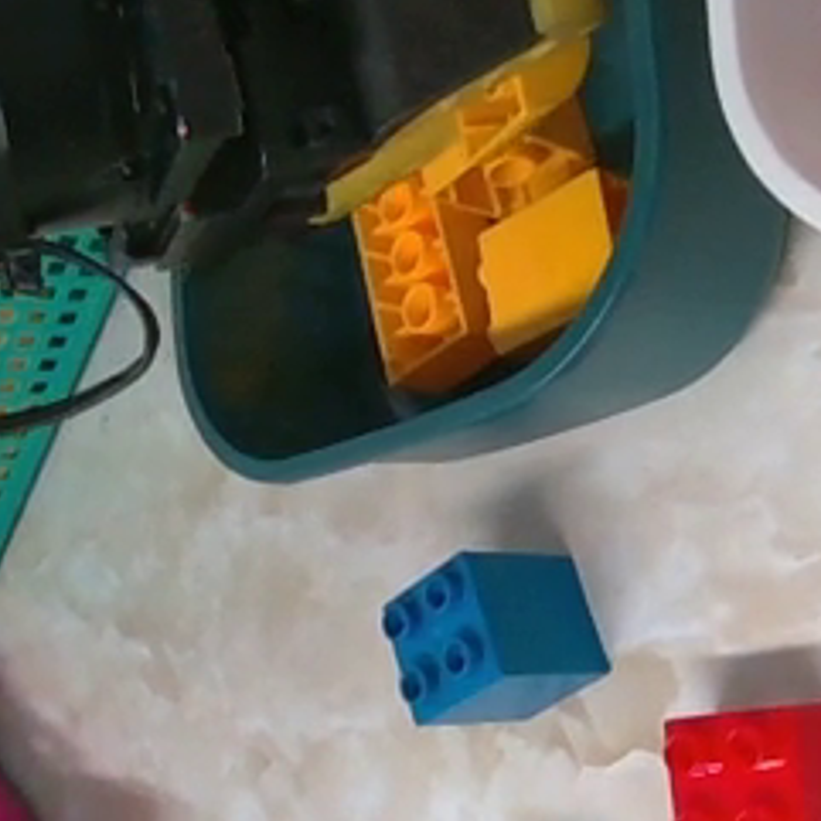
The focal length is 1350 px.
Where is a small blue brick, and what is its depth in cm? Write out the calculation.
Location: (492, 638)
Endpoints: (400, 667), (587, 605)
Size in pixels = sqrt((587 - 400)**2 + (667 - 605)**2) = 197 px
Actual size ~ 4.8 cm
Distance = focal length * actual size / size in pixels = 1350 * 4.8 / 197 = 32.9 cm
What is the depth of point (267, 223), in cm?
26.4
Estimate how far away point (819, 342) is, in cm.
29.4
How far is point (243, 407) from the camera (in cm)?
34.8
